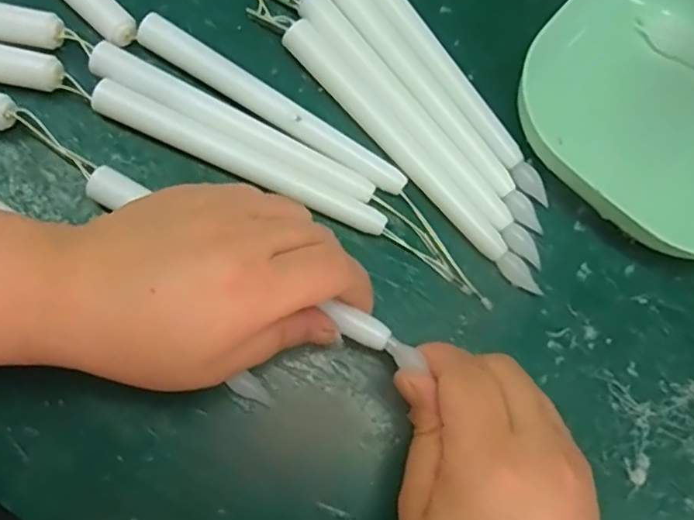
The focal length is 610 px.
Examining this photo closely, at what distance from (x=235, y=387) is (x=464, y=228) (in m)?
0.131

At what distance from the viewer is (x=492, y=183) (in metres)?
0.302

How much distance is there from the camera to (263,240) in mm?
232

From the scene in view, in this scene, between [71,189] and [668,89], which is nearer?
[71,189]

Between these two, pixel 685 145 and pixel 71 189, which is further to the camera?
pixel 685 145

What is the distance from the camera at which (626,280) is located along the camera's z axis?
308 mm

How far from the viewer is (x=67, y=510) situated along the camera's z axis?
0.838 ft

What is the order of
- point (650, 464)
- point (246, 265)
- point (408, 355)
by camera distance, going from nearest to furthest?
point (246, 265) < point (408, 355) < point (650, 464)

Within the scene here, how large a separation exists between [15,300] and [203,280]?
0.071 m

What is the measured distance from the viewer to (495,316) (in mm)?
294

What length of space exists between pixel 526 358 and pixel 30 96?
0.271 metres

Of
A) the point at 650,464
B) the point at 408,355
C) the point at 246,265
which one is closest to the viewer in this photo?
the point at 246,265

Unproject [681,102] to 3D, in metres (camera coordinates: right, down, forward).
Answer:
(0.182, -0.086, 0.347)

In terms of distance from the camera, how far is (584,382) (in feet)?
0.960

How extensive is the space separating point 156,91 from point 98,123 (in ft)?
0.108

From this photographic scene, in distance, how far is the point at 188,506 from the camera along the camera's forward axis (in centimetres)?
26.3

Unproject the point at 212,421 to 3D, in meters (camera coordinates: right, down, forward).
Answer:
(-0.060, 0.072, 0.270)

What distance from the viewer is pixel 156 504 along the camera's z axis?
0.856 ft

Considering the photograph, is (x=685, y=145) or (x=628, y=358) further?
(x=685, y=145)

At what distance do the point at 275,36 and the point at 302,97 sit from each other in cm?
3.6

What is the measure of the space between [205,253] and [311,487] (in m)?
0.120

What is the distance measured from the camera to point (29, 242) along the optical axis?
0.745 feet

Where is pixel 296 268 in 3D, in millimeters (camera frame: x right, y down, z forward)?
(-19, 3, 229)
